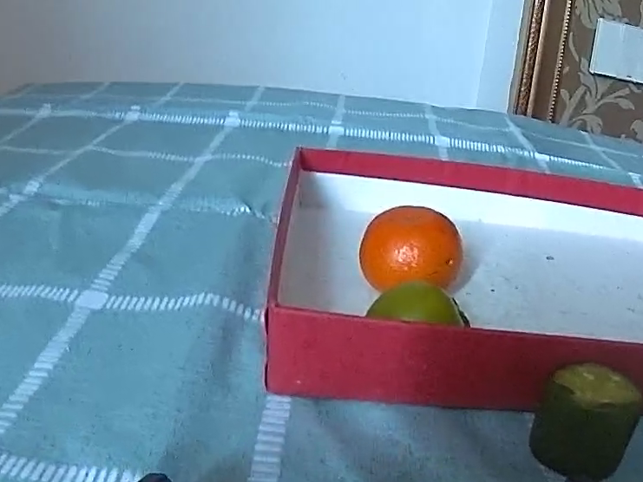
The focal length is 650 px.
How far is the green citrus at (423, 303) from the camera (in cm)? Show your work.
True size ≈ 2.8 cm
Endpoints: (376, 299), (457, 306)
Size in the image = √((457 - 376)² + (306 - 299)²) = 81 px
Depth = focal length × true size / size in the image = 650 × 2.8 / 81 = 22.5 cm
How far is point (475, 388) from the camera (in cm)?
21.5
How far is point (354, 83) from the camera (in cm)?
90.9
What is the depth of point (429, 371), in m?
0.210
